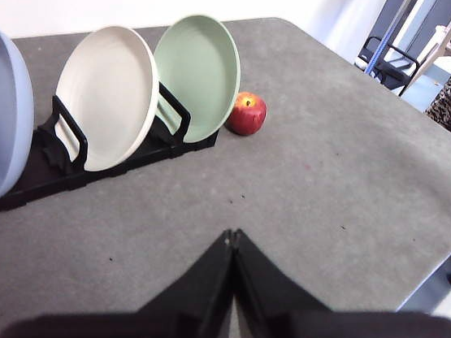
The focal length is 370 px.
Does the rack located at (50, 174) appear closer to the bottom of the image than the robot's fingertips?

No.

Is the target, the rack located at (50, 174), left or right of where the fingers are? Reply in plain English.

Relative to my fingers, the rack located at (50, 174) is on my left.

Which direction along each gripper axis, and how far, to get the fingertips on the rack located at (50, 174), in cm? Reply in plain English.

The fingertips will meet the rack located at (50, 174) after a gripper-frame move of 24.5 cm to the left, 11.2 cm down and 34.9 cm forward.

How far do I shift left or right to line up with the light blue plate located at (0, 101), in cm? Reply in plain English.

The horizontal offset in the image from the tool tip to the light blue plate located at (0, 101) is 27.5 cm to the left.

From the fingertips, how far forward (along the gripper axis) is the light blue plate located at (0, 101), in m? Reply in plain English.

To be level with the light blue plate located at (0, 101), the gripper must still advance 0.323 m.

